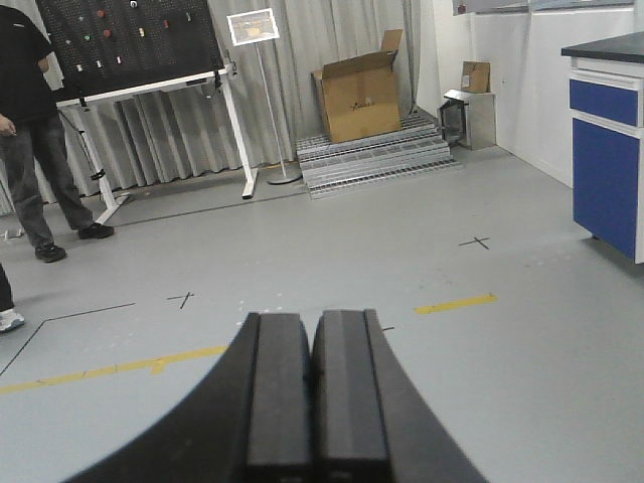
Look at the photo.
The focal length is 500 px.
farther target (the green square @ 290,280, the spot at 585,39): Not in frame
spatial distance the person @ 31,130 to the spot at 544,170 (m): 2.89
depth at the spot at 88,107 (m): 3.16
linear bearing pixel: No linear bearing visible
